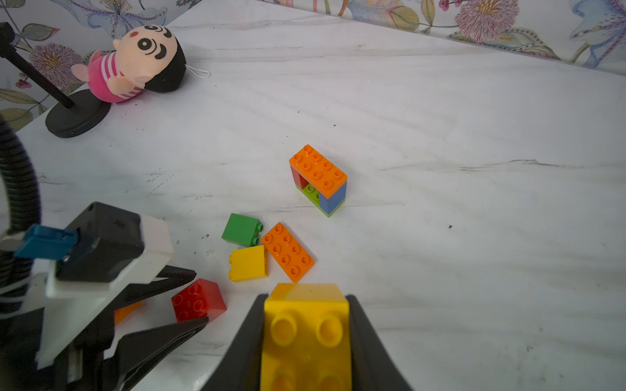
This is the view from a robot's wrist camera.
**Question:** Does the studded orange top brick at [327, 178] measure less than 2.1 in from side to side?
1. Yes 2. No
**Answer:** 1

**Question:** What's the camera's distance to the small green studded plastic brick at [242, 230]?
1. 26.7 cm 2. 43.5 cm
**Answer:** 1

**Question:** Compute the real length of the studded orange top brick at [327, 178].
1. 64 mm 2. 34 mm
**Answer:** 1

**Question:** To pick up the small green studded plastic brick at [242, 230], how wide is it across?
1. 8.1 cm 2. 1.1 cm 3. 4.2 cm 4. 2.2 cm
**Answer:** 3

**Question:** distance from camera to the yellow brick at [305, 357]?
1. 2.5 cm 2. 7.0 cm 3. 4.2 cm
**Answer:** 2

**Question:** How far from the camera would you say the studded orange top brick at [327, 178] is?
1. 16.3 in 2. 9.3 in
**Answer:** 2

